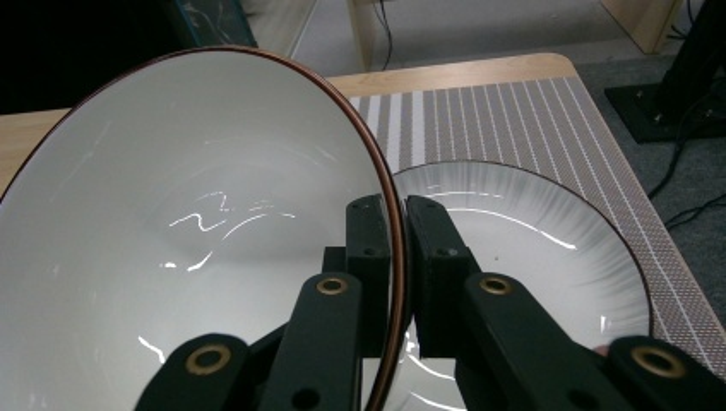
Of the white plate at <533, 257> and the white bowl at <189, 232>, the one nearer the lens is the white bowl.
Of point <382, 105> and point <199, 302>, the more distant from the viewpoint is point <382, 105>.
The estimated distance from the white plate at <533, 257> to the white bowl at <189, 232> is 201mm.
In this photo, of point <190, 321> and point <29, 367>, the more distant one is point <190, 321>.
From the camera's viewpoint, the closer of point <702, 177> and point <254, 228> is point <254, 228>.
The camera sees point <692, 321> at a depth of 203mm.
